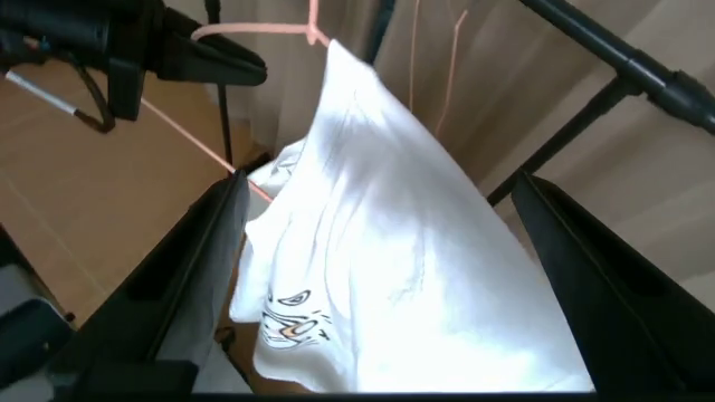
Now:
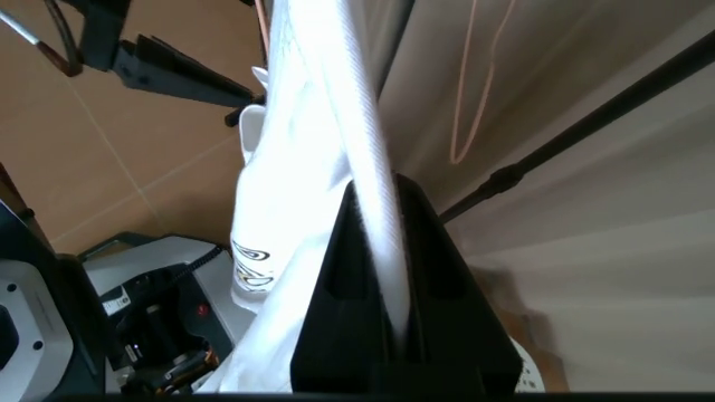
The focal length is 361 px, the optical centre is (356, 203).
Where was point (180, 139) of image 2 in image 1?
[138, 238]
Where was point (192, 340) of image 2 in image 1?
out of view
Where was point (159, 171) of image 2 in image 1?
[118, 274]
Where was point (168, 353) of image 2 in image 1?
out of view
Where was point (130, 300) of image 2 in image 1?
out of view
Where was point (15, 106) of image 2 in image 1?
out of view
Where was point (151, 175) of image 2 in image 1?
[110, 280]
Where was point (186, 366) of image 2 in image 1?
out of view
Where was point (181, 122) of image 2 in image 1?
[138, 221]
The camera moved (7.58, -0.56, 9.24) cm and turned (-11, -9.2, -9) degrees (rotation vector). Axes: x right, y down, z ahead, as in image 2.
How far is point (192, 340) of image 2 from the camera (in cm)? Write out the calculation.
Same point in image 1: out of view, so can't triangulate
Estimated depth ≈ 100.4 cm
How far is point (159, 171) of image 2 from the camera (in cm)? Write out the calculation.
Same point in image 1: (118, 274)
Lens distortion: small
Corrected for the turn = (118, 274) rotated by (11, 9.2, 9) degrees = (193, 171)
Shift in x = 193 - 159 = 34 px
Pixels from centre = 193 - 356 = -163 px
Depth = (focal length · move right - pixels from centre · move ahead) / shift = (361 · 7.58 - (-163) · 9.24) / 34 = (2736.38 - (-1506.12)) / 34 = 4242.5 / 34 = 124.8 cm
